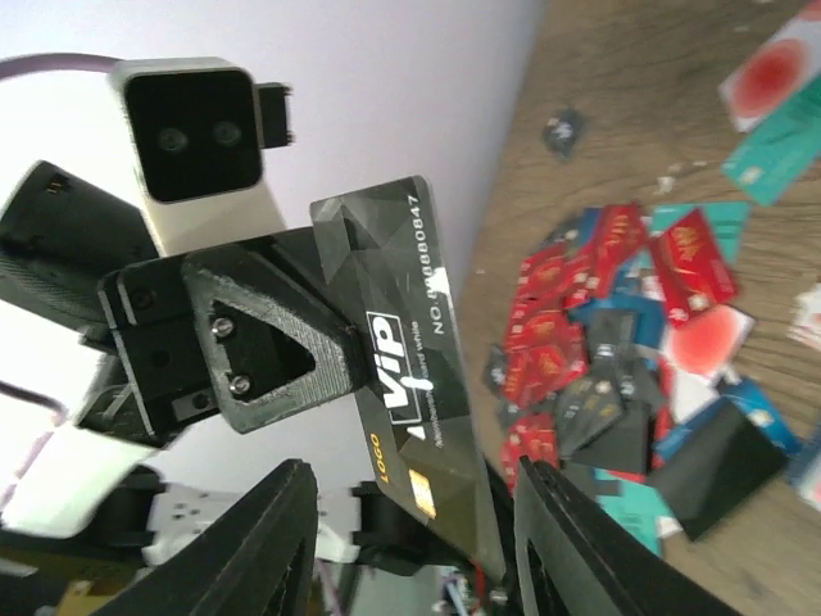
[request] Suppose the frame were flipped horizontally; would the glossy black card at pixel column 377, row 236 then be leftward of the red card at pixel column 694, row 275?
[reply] no
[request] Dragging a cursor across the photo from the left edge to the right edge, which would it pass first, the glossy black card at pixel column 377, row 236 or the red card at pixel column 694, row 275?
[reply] the glossy black card
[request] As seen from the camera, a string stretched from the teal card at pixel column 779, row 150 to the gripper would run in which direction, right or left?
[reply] left
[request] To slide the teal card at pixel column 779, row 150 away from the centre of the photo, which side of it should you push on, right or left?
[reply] left
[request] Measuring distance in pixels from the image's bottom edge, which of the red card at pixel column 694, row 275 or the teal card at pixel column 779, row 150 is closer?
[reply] the red card
